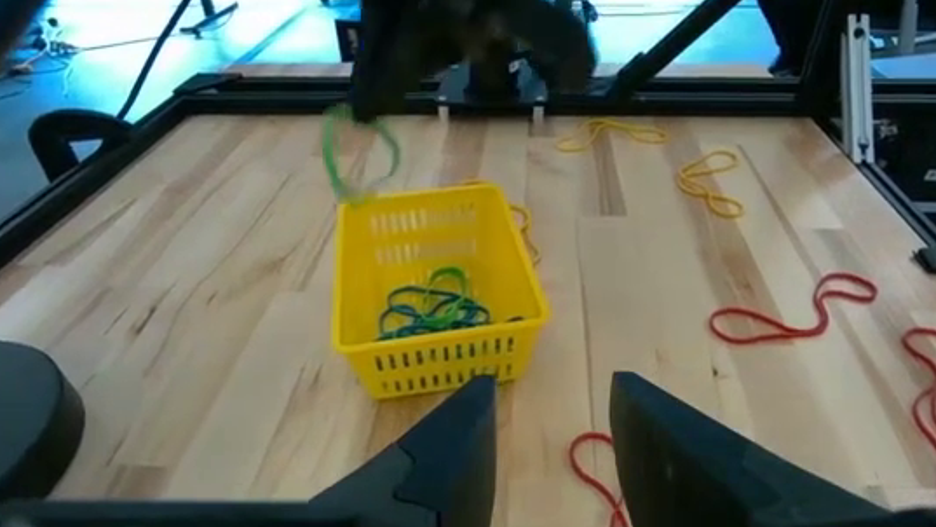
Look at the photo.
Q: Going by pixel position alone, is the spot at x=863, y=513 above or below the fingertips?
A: below
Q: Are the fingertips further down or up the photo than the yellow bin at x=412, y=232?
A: down
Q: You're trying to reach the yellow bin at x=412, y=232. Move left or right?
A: left
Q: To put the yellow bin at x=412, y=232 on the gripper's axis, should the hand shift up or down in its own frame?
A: down
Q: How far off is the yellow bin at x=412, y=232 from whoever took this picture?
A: 41.4 cm
